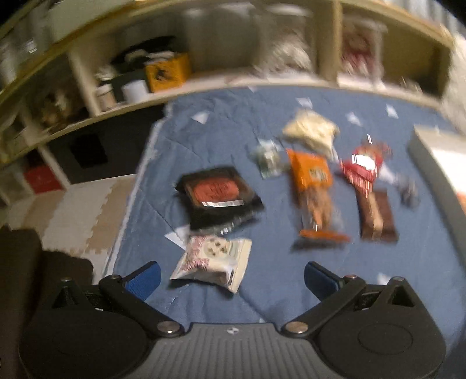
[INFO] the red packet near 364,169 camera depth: 25.8 cm
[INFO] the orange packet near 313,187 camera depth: 23.6 cm
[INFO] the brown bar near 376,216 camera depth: 22.8 cm
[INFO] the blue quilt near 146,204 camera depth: 27.0 cm
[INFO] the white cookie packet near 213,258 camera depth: 19.1 cm
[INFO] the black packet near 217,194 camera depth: 23.0 cm
